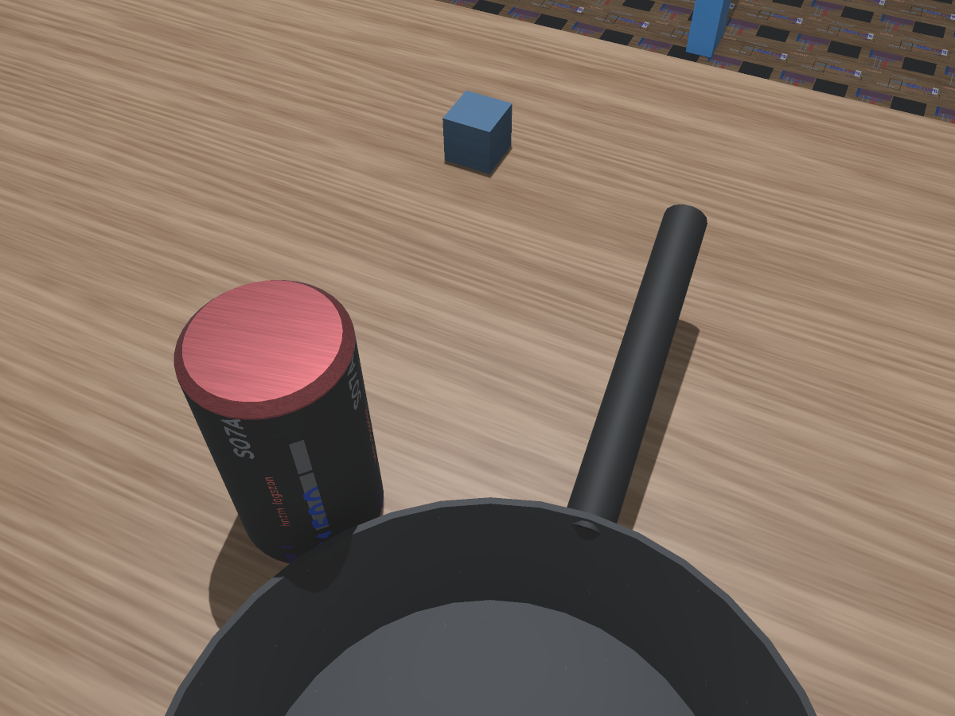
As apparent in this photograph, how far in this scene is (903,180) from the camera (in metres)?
0.559

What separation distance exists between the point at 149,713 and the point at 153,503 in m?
0.098

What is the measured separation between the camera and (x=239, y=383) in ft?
1.018

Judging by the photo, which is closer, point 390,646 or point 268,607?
point 268,607

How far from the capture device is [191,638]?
378 millimetres

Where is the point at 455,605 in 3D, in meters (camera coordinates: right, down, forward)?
(-0.009, 0.107, 0.382)

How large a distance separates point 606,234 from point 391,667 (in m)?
0.285

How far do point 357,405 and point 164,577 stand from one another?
0.135 meters

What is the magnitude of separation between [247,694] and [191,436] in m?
0.147

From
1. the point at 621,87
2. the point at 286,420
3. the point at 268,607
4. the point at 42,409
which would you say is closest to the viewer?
the point at 286,420

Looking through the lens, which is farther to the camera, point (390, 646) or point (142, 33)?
point (142, 33)

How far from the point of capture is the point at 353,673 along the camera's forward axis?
36.4 cm

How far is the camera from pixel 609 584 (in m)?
0.367

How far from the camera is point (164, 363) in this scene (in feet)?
1.553

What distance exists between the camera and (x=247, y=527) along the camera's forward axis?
38.5 centimetres

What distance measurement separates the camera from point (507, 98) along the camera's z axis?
2.030 ft

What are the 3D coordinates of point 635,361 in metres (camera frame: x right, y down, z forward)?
(0.070, 0.002, 0.396)

